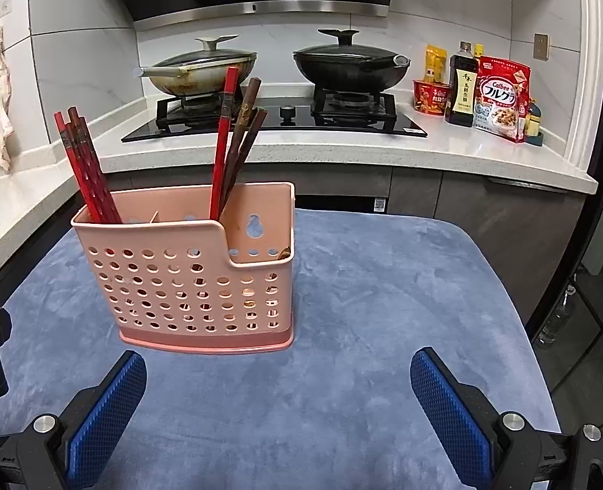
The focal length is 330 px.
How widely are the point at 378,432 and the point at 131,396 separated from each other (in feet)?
0.71

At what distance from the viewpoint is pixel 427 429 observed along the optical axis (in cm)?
23.4

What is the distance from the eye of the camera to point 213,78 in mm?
745

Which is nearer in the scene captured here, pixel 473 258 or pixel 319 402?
pixel 319 402

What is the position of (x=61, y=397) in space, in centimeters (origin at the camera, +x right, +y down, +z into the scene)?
(-23.3, 14.7, 23.0)

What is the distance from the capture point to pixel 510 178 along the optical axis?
2.137 feet

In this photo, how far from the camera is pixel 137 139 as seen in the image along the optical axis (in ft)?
2.37

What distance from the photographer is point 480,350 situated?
300 mm

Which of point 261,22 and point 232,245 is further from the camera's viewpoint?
point 261,22

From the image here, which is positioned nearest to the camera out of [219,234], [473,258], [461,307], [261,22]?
[219,234]

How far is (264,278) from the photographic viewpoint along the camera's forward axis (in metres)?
0.26

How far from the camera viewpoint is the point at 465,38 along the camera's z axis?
0.95 m

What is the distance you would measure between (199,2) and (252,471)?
1.22 meters

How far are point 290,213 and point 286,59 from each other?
3.270 feet

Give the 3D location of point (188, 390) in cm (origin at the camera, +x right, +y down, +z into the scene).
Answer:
(-10.1, 13.1, 26.1)

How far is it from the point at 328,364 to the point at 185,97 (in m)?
0.86

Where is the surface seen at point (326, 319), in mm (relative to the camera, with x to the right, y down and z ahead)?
(26, 78, 341)

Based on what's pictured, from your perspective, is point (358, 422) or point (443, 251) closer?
point (358, 422)

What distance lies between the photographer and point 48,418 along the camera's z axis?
0.06 meters

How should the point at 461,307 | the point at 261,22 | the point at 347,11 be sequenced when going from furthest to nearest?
the point at 261,22 → the point at 347,11 → the point at 461,307

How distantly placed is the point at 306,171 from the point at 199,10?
2.491ft

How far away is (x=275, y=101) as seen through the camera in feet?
3.31

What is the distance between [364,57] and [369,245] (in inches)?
19.89
